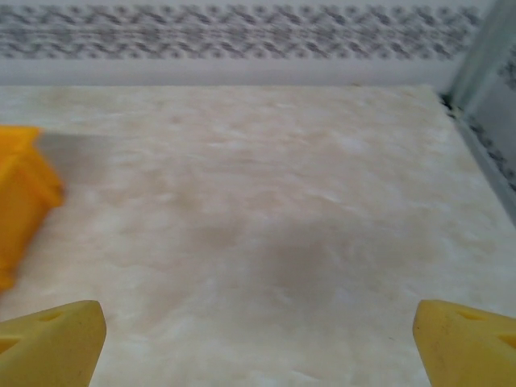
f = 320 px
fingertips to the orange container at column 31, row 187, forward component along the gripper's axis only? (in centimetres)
Around 19.8cm
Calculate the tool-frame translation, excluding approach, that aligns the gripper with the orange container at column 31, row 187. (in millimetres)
211mm left, 46mm down
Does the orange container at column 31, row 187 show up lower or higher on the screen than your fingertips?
Higher
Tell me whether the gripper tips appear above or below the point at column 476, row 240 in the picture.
Below
